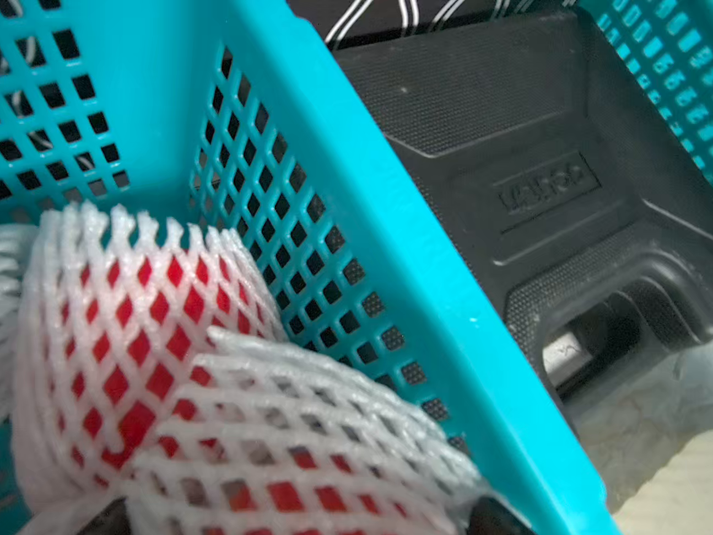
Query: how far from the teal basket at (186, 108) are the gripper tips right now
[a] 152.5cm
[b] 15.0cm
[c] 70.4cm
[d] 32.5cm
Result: [b]
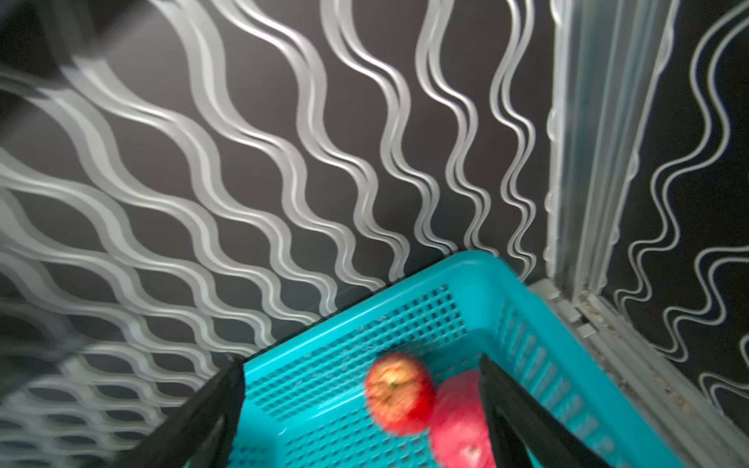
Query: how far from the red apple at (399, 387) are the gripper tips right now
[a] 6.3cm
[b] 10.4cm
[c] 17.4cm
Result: [c]
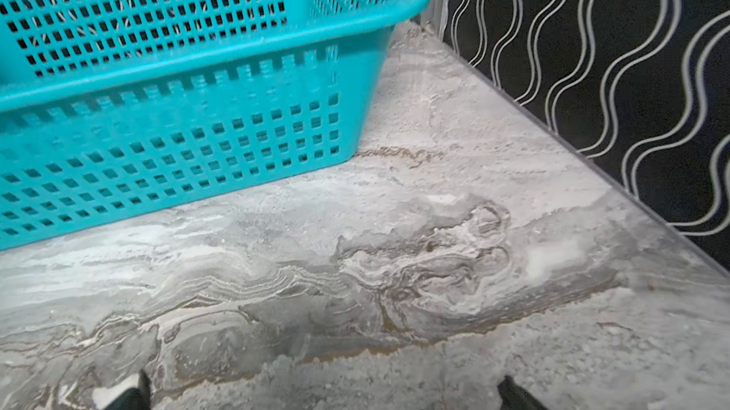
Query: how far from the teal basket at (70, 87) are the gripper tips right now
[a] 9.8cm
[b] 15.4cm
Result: [b]
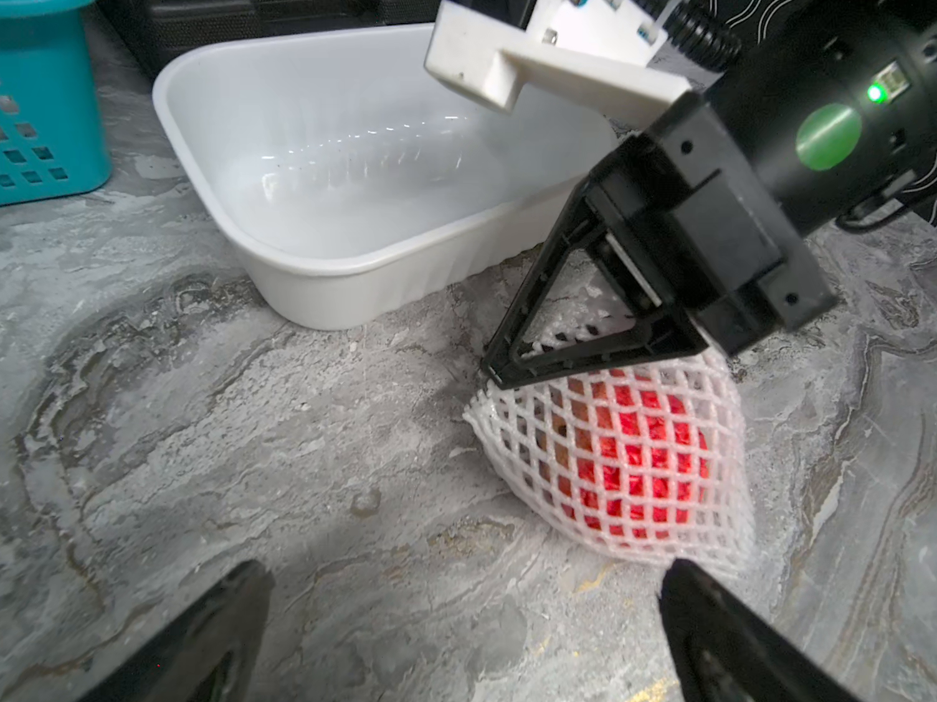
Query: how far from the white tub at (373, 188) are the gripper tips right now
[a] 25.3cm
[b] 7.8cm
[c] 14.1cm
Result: [a]
